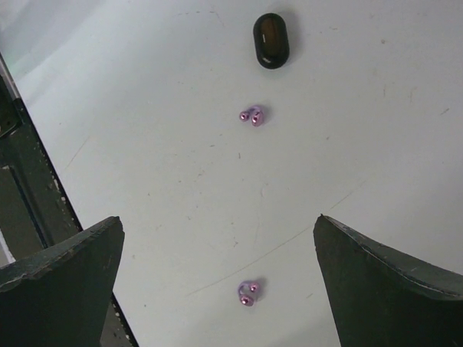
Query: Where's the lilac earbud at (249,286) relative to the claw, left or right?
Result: Right
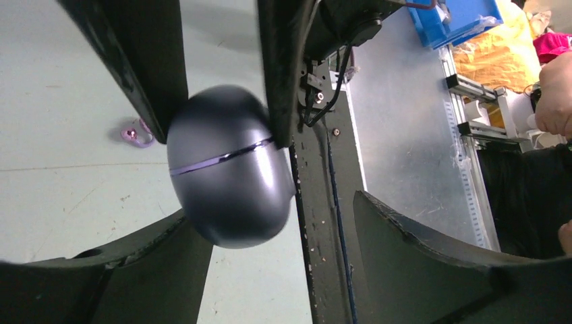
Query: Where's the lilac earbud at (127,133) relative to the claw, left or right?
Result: Left
